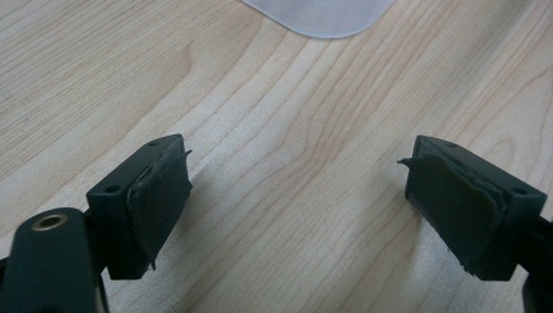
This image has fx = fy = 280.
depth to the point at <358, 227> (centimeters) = 9.8
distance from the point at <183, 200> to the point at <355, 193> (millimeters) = 61
